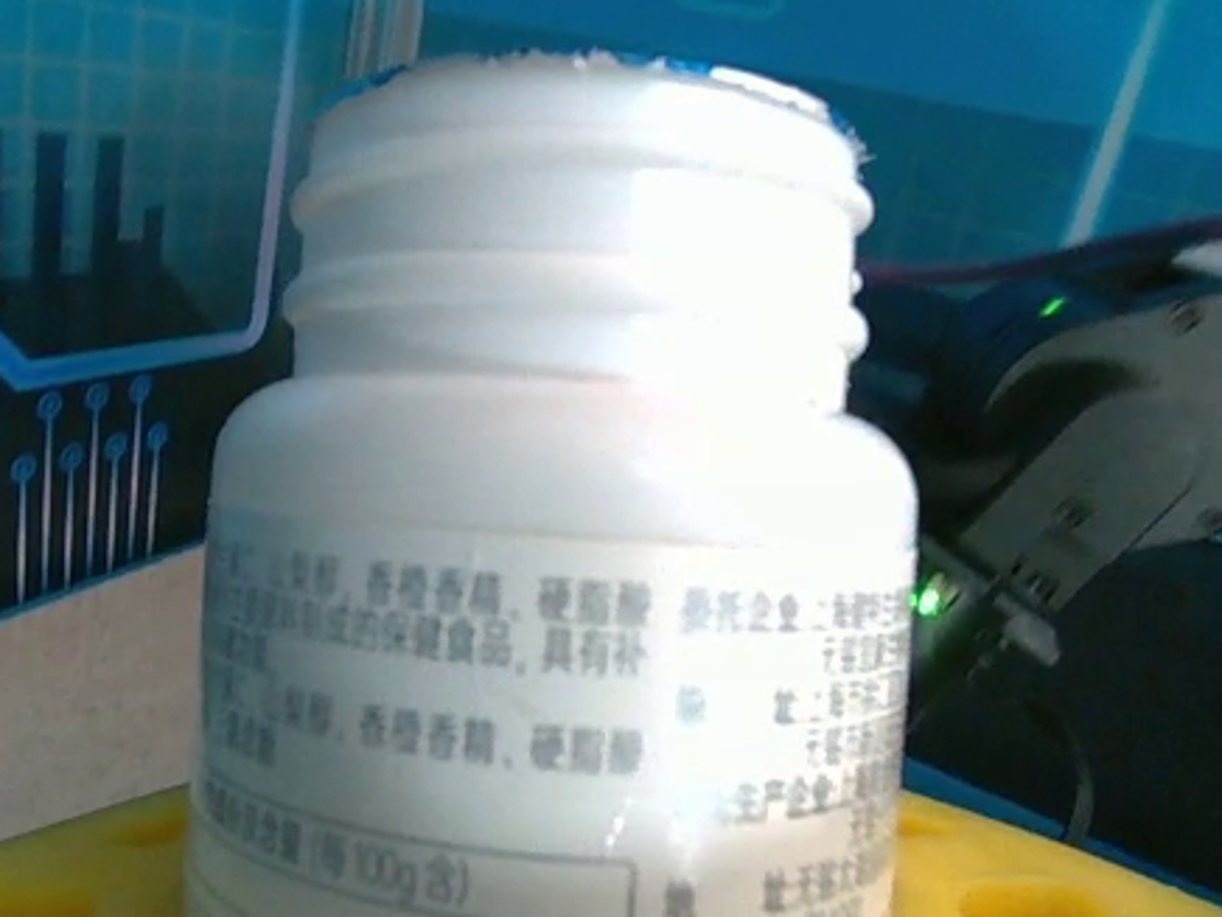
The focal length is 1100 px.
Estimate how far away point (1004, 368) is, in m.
0.252
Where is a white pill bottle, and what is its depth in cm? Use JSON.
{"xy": [561, 570], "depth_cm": 5.2}
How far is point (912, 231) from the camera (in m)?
0.667
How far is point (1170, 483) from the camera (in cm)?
23.9
